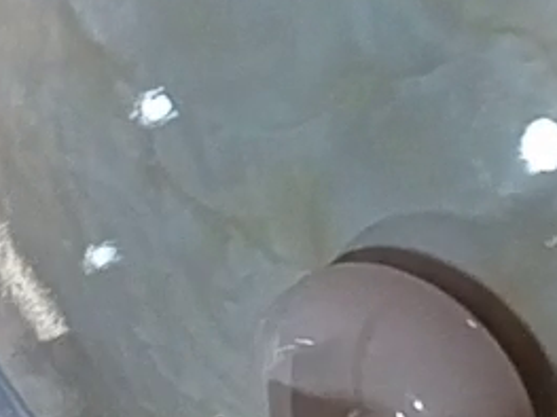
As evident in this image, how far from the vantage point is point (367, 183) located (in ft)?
0.355

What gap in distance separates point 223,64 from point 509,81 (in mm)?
53

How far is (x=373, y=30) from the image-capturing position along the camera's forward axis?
9.6cm

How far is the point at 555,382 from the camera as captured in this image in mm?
98

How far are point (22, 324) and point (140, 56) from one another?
6.20 inches

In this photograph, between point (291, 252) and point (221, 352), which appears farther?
point (221, 352)

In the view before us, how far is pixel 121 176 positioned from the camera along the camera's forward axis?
0.524 ft

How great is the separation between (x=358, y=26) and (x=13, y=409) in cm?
29.8

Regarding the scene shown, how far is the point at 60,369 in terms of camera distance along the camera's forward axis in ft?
0.810

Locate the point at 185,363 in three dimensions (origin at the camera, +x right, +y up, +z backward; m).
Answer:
(-0.023, -0.038, -0.174)

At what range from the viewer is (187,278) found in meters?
0.156

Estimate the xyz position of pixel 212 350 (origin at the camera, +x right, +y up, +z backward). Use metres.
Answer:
(-0.015, -0.032, -0.162)

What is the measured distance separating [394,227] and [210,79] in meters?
0.042

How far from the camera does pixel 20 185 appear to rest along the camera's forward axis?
8.16 inches

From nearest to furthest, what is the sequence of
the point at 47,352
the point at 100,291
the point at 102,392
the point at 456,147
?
the point at 456,147 < the point at 100,291 < the point at 102,392 < the point at 47,352

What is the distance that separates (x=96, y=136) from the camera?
0.162 m

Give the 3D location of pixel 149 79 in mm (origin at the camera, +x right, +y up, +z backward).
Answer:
(-25, 24, -138)

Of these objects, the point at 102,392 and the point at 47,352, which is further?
the point at 47,352

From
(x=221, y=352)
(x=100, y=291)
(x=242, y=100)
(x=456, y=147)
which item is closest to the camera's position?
(x=456, y=147)

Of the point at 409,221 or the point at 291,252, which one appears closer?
the point at 409,221

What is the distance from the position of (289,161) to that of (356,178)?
1.4 centimetres

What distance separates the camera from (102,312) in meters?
0.198

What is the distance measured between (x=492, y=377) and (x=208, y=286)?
0.076 metres
